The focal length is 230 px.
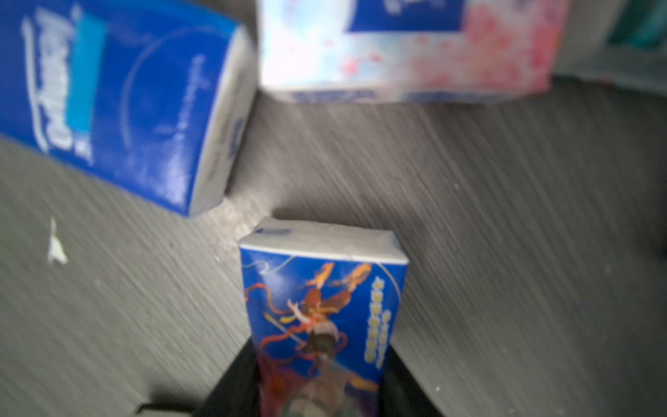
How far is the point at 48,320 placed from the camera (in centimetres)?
11.4

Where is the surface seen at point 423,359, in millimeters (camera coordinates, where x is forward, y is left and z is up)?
(104, -45, -62)

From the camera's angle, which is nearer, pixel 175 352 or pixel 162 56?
pixel 162 56

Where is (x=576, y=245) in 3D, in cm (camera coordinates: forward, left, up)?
(9.0, -9.7, -1.3)

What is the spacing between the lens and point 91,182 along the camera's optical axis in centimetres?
9.8

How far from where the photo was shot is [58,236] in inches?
4.10

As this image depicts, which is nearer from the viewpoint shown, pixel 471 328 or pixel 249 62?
pixel 249 62

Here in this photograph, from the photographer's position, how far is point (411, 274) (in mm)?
96

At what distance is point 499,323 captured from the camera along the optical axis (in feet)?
0.321

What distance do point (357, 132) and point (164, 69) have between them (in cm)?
6.0

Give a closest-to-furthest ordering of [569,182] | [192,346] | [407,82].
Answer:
[407,82], [569,182], [192,346]

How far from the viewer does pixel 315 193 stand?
0.092 m

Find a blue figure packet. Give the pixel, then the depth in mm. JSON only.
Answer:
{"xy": [321, 289], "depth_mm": 61}

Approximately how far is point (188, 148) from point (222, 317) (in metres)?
0.075

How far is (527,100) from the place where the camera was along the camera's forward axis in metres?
0.081

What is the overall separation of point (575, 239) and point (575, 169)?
0.025m

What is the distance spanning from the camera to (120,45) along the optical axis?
60mm

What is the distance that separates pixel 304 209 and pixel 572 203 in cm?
10.0
